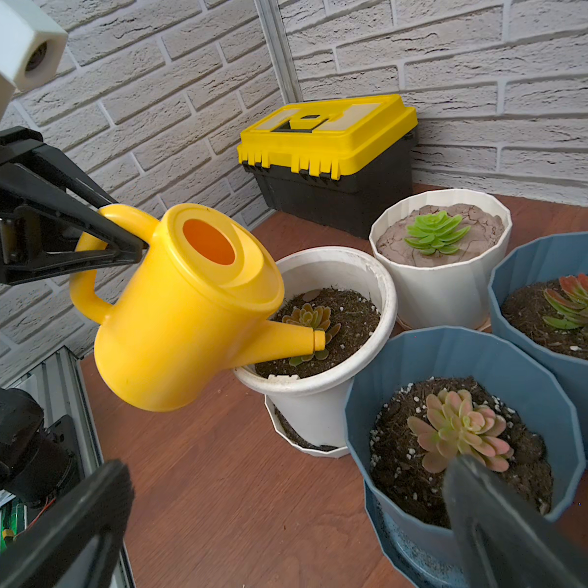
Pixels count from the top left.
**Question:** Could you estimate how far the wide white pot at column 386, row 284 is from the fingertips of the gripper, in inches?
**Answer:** About 8.4 in from the wide white pot at column 386, row 284.

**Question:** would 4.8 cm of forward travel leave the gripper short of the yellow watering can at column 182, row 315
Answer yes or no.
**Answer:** yes

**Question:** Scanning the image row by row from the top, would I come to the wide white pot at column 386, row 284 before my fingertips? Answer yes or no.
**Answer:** Yes.

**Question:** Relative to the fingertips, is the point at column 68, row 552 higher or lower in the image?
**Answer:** The point at column 68, row 552 is lower in the image.

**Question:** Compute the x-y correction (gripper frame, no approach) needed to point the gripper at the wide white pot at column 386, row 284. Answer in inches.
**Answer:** The alignment correction needed for the wide white pot at column 386, row 284 in the gripper frame is 3.2 in to the right and 1.4 in down.

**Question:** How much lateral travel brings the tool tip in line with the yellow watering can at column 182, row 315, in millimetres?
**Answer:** My estimate is 67 mm to the left.

